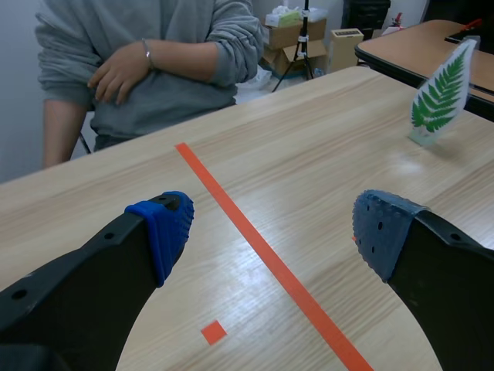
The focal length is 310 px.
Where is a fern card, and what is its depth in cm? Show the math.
Location: (441, 94)
Edges: (430, 78), (463, 107)
Span in the image = √((463 − 430)² + (107 − 78)²) = 44 px
True span ≈ 7.4 cm
Depth = focal length × true span ÷ span in the image = 310 × 7.4 ÷ 44 = 52.1 cm
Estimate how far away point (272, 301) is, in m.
0.339
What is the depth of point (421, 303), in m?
0.095
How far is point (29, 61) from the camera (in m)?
0.913
